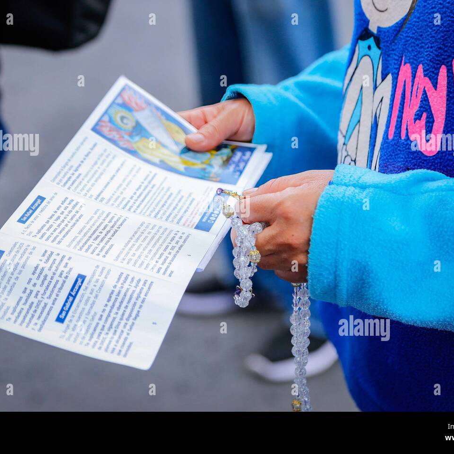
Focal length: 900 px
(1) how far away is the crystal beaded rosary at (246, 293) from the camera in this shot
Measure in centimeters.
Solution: Somewhere near 90.3 centimeters.
